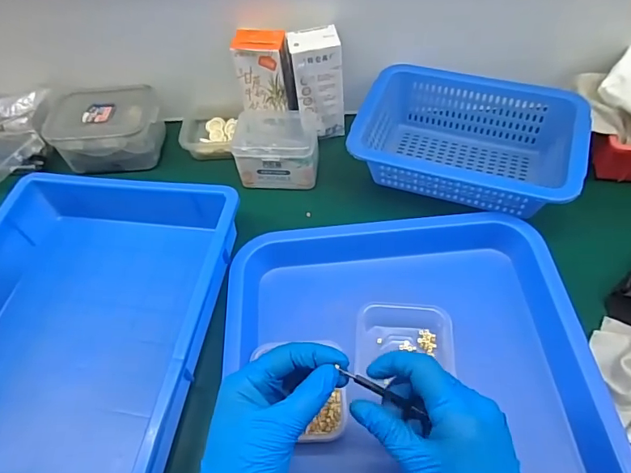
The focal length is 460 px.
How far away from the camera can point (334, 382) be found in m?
0.292

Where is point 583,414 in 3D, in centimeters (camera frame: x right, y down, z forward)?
(21.0, 13.9, 36.4)

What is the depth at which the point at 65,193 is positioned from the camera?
51.8 cm

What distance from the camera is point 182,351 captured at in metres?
0.376

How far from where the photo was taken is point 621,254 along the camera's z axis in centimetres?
45.1

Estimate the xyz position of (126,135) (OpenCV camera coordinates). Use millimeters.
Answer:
(-217, -116, 535)

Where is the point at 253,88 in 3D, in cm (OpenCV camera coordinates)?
(-7.1, -17.0, 53.7)

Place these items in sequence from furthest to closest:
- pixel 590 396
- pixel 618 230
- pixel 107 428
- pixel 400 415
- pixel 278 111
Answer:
pixel 278 111 > pixel 618 230 > pixel 107 428 > pixel 590 396 > pixel 400 415

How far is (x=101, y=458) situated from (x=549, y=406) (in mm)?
377

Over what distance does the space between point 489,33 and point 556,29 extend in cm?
7.3

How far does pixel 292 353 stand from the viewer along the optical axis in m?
0.298

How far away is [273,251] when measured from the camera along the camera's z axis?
1.567 feet

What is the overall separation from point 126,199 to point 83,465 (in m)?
0.260

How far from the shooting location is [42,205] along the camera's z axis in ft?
1.735

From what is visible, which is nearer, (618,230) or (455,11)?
(618,230)

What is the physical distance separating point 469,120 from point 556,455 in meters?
0.365

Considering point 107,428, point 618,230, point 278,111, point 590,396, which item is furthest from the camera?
point 278,111

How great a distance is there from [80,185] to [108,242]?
2.76 inches

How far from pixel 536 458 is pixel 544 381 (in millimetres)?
63

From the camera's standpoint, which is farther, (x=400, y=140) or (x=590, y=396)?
(x=400, y=140)

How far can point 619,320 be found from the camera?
42.6 cm

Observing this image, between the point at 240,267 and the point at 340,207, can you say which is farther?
the point at 340,207

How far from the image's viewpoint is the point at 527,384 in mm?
409
